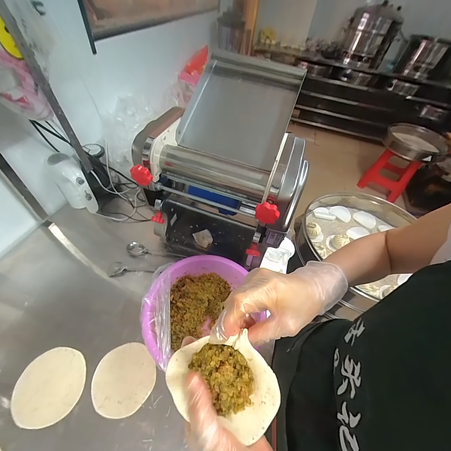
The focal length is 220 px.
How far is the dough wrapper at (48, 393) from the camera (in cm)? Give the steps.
Edge pixels: (75, 349), (22, 428)
True size ≈ 20.0 cm
Size in pixels = √((75 − 22)² + (428 − 349)²) = 95 px
Depth = focal length × true size ÷ size in pixels = 220 × 20.0 ÷ 95 = 46.3 cm
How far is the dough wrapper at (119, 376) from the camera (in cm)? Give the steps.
Edge pixels: (124, 344), (124, 418)
True size ≈ 16.2 cm
Size in pixels = 418 − 344 = 74 px
Depth = focal length × true size ÷ size in pixels = 220 × 16.2 ÷ 74 = 48.2 cm
